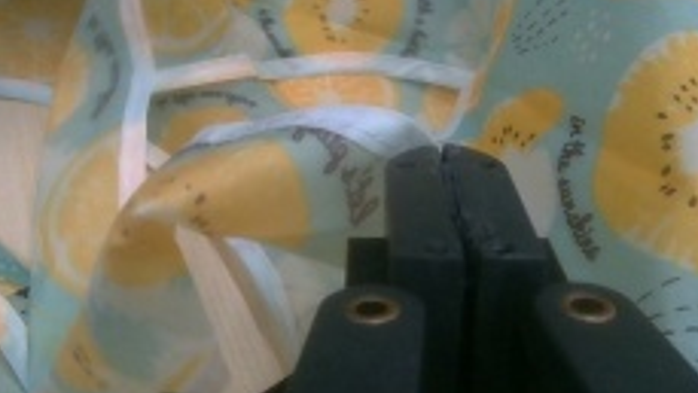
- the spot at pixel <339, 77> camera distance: 24.5 cm
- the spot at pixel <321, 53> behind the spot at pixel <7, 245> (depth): 3.8 cm
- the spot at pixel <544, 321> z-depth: 7.0 cm
